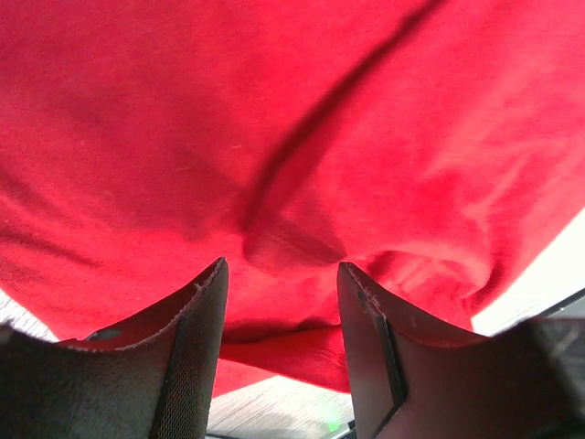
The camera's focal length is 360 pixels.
- Quick one: depth of the red cloth seen at <274, 118>?
- approximately 13.0 cm
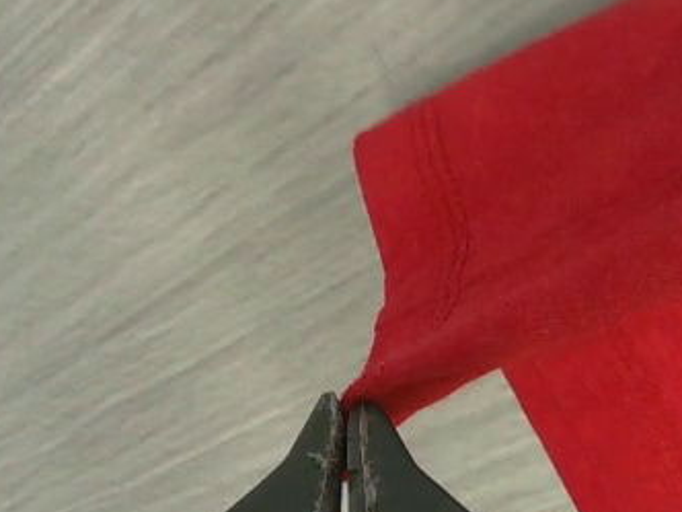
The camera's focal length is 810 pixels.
- Quick one: depth of pixel <461, 128>?
- approximately 21.9 cm
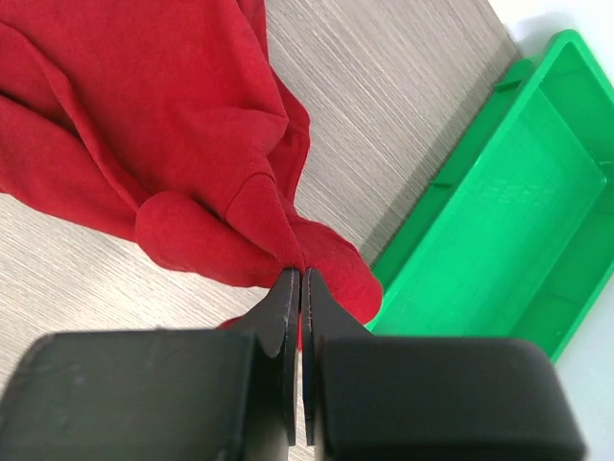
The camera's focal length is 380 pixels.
- Quick one: depth of the cloth seen at <182, 144>?
- approximately 26.6 cm
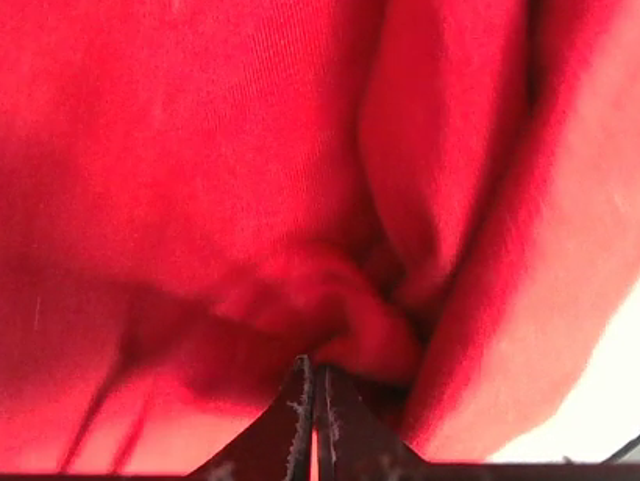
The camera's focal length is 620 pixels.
- Quick one: depth of the cloth seen at <222, 150>?
- approximately 12.2 cm
